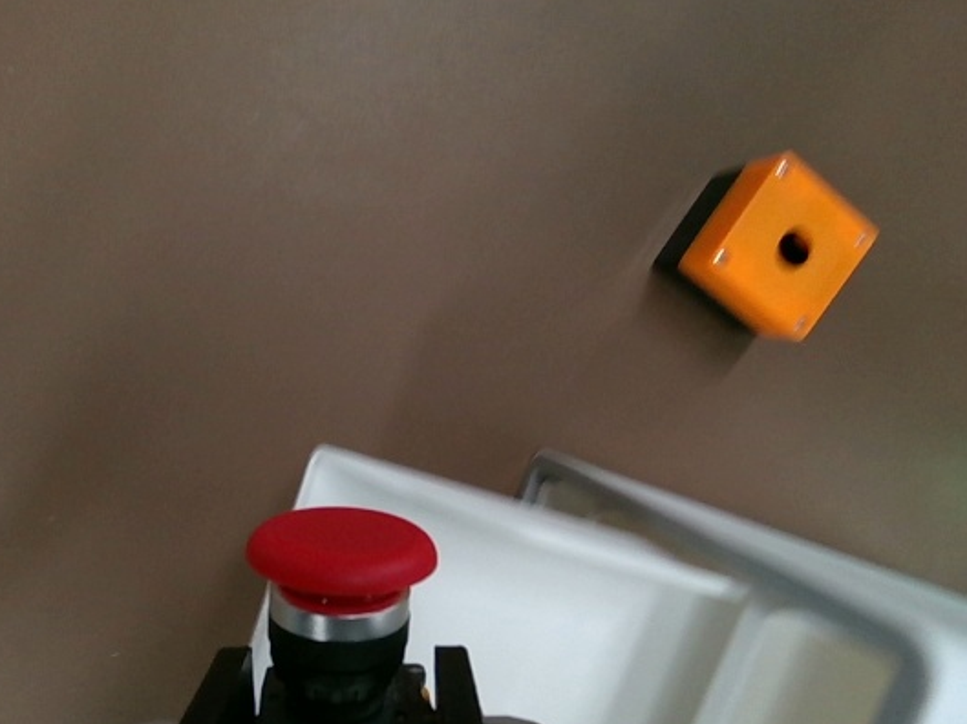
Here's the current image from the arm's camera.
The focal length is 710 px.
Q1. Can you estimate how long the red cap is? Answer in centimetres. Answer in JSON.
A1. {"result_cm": 3.8}

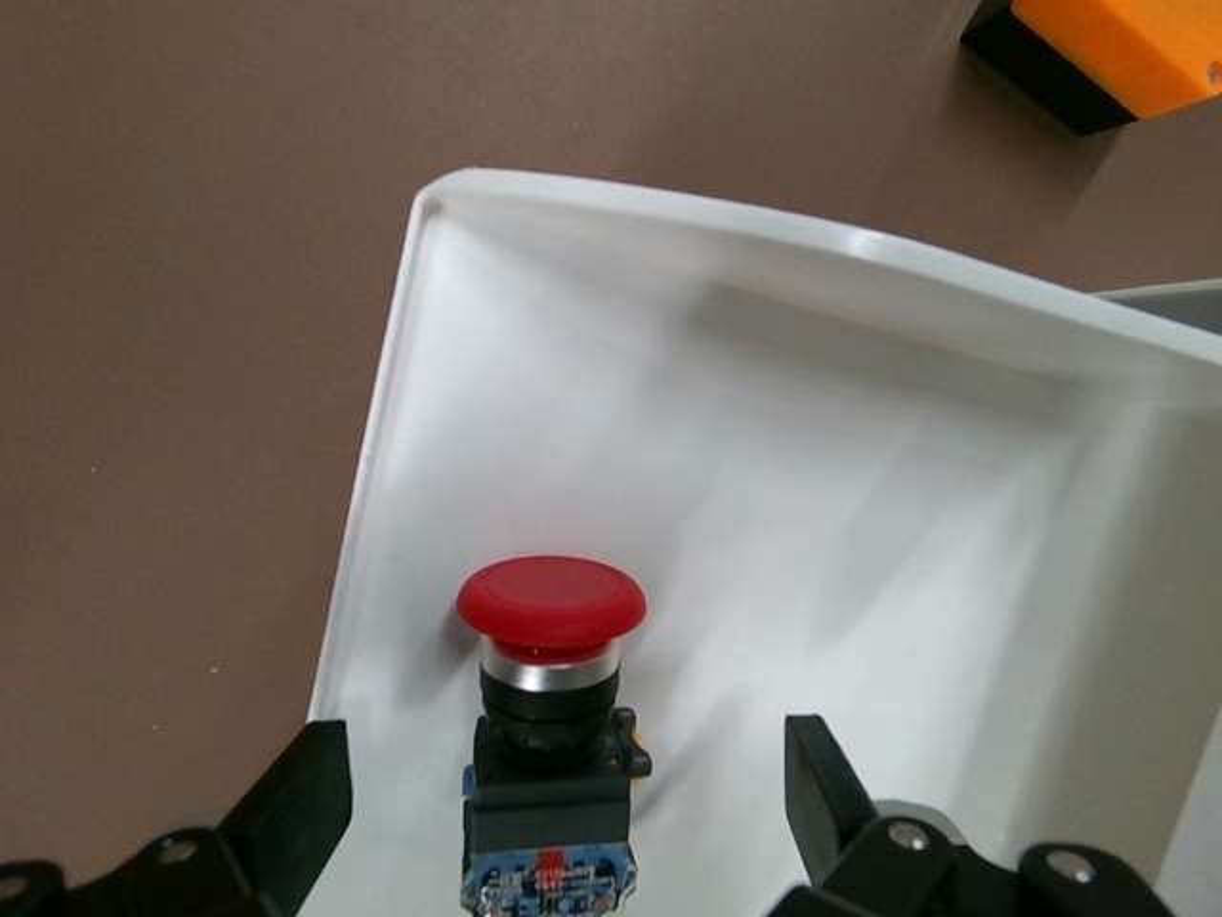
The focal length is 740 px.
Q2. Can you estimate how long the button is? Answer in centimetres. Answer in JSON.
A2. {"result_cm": 3.8}

